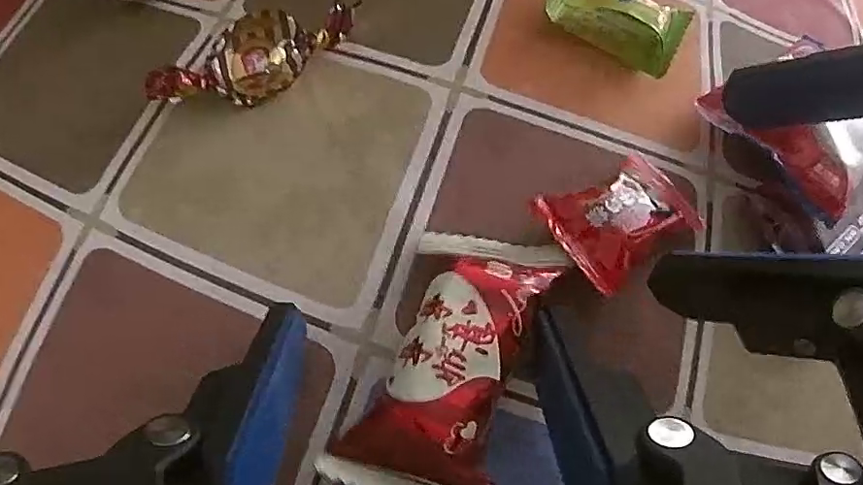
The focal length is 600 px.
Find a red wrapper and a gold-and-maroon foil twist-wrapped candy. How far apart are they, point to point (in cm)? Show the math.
Red wrapper: at (611, 225), depth ≈ 13.3 cm
Gold-and-maroon foil twist-wrapped candy: at (260, 53), depth ≈ 14.5 cm
Difference across the image ≈ 9.4 cm
Depth difference = 14.5 - 13.3 = 1.2 cm
Total distance = √(difference across the image² + depth difference²) = √(9.4² + 1.2²) = 9.5 cm
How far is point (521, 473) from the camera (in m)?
0.113
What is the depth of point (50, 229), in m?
0.133
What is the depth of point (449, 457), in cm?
9.8
